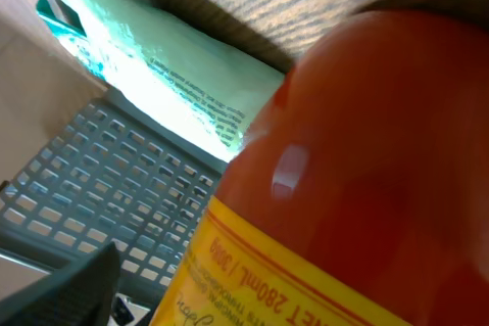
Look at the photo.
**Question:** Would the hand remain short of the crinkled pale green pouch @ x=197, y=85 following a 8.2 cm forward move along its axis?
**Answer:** No.

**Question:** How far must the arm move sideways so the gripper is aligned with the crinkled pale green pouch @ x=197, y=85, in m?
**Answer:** 0.029 m left.

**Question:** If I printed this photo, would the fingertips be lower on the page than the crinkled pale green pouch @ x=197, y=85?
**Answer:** Yes.

